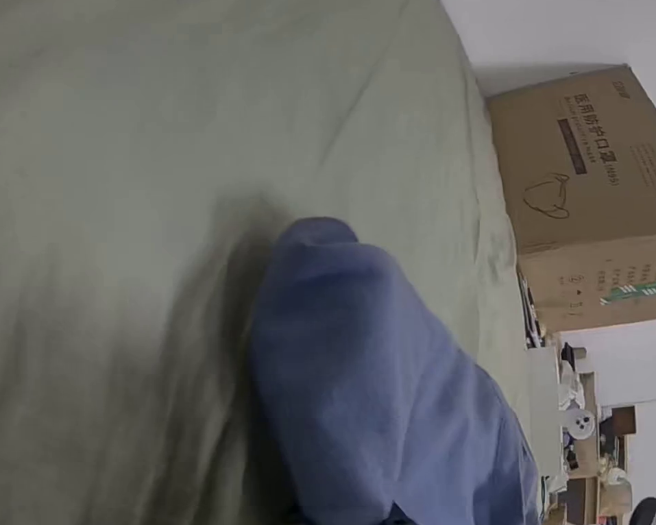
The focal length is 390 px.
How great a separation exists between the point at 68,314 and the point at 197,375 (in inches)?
1.40

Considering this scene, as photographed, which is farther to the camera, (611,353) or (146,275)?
(611,353)

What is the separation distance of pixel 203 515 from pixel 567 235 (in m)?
0.909

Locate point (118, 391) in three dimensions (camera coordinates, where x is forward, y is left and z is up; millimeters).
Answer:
(71, 44, -25)

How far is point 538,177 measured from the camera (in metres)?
0.888

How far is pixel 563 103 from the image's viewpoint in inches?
37.53

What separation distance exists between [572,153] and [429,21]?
0.590m

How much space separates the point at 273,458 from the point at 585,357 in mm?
3218

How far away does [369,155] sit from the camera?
0.200m

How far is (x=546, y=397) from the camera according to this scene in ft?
2.286

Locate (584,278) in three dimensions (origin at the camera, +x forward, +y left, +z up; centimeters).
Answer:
(84.7, -64.5, -1.7)

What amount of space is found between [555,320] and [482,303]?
2.926ft

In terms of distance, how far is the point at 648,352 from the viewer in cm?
230.4

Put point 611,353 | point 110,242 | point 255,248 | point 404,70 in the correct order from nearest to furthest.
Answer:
point 110,242
point 255,248
point 404,70
point 611,353

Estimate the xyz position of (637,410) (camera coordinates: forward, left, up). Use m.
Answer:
(2.228, -2.411, -1.043)

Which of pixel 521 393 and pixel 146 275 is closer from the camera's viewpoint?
pixel 146 275

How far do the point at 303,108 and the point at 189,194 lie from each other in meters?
0.077

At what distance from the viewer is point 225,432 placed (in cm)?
9.2

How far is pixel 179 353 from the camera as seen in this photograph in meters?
0.086

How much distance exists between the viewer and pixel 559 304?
38.38 inches

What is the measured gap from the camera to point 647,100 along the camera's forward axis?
79.7 centimetres

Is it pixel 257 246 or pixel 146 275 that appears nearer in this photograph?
pixel 146 275

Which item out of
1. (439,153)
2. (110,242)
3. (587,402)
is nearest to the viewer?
(110,242)
